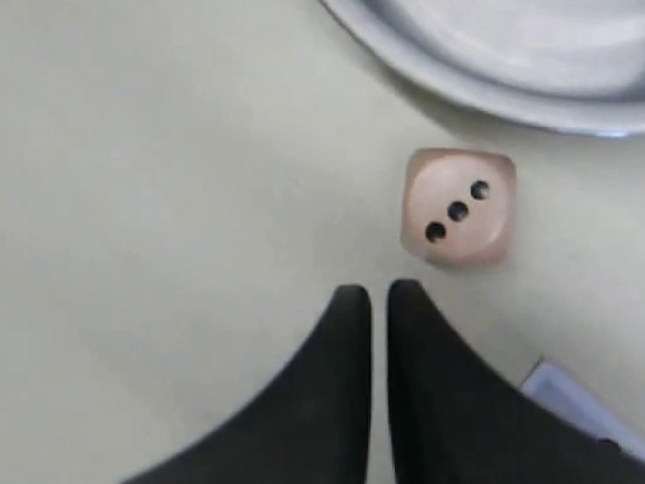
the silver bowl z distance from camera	19 cm
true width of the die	3 cm
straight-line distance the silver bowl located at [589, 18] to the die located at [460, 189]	7 cm
